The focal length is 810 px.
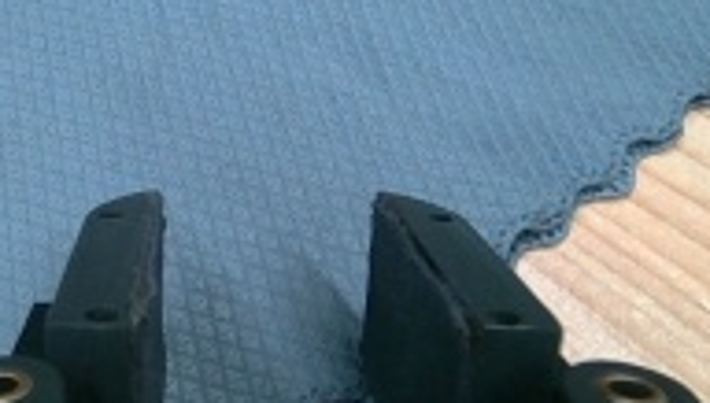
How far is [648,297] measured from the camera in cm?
12.4

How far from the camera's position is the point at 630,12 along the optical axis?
0.153 meters

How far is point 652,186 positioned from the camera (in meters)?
0.135

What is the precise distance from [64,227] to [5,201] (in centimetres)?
1.5

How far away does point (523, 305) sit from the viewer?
74 millimetres

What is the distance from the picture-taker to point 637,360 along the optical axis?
0.119 meters

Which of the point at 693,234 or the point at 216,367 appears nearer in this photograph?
the point at 216,367

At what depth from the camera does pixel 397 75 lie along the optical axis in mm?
138

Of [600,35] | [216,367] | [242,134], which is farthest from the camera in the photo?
[600,35]

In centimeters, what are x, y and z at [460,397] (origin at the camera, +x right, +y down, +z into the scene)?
(0.9, 1.7, 7.2)

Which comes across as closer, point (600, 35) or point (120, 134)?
point (120, 134)

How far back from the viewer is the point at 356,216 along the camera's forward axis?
4.87 inches

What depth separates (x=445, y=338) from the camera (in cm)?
7.5

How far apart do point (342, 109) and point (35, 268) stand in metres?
0.056

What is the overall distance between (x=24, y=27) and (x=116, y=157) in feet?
0.106

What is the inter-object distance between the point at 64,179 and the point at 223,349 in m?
0.037

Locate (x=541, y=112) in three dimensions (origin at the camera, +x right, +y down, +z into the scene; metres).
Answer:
(0.029, -0.014, 0.138)

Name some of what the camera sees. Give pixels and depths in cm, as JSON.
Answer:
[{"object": "cloth", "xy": [253, 16], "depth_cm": 14.1}]
